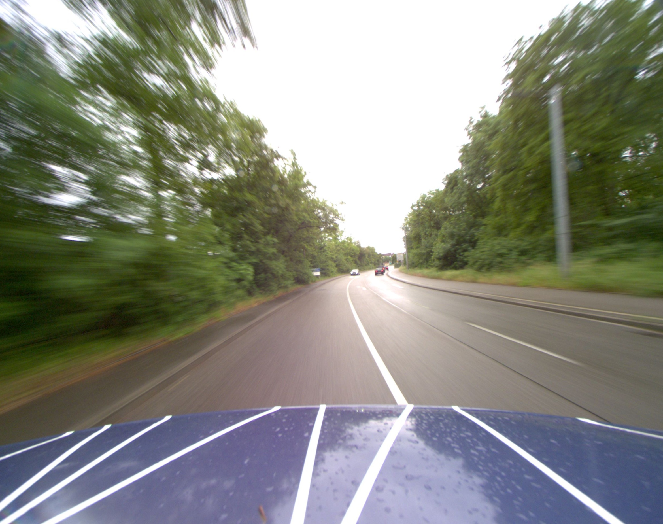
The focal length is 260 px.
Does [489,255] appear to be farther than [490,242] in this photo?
No

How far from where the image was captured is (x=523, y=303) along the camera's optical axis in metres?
10.3

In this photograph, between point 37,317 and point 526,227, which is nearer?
point 37,317

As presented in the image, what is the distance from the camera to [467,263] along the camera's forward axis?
25.3 metres

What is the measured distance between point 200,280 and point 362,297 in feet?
39.7

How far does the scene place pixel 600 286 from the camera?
9713 mm

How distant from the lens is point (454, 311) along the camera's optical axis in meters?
10.3

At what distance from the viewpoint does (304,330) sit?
298 inches

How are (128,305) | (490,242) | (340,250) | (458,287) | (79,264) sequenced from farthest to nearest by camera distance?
(340,250) → (490,242) → (458,287) → (128,305) → (79,264)

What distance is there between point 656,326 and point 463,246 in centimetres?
2151

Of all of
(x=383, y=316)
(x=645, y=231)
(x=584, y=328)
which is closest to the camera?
(x=584, y=328)

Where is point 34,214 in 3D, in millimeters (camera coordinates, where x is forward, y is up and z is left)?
(4300, 798, 5096)

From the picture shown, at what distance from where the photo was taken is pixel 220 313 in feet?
29.5

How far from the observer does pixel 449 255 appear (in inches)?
1055

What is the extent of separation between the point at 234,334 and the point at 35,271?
160 inches

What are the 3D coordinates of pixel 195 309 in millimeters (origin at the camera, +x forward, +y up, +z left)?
(8211, -1554, 4456)

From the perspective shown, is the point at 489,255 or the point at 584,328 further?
the point at 489,255

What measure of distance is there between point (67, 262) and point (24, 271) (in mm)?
494

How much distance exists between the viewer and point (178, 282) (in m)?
6.46

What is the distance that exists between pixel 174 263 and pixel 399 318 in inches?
293

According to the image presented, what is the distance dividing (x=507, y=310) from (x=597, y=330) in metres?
3.40

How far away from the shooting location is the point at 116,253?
409 centimetres

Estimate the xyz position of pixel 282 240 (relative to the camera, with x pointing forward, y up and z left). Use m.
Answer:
(23.78, 1.96, 4.54)
